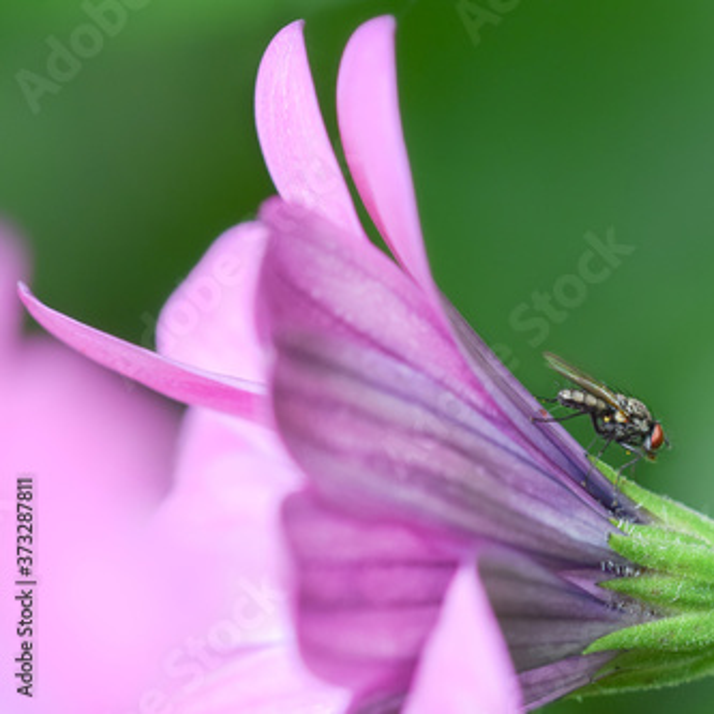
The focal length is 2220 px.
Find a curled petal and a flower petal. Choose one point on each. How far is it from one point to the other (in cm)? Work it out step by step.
Curled petal: pixel (380, 144), depth ≈ 9.0 cm
Flower petal: pixel (399, 402), depth ≈ 9.4 cm
Difference across the image ≈ 1.1 cm
Depth difference = 9.4 - 9.0 = 0.4 cm
Distance = √(difference across the image² + depth difference²) = √(1.1² + 0.4²) = 1.2 cm
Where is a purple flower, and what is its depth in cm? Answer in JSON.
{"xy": [378, 410], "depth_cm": 9.3}
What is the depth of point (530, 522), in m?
0.100
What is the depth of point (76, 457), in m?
0.140
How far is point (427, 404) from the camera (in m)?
0.096
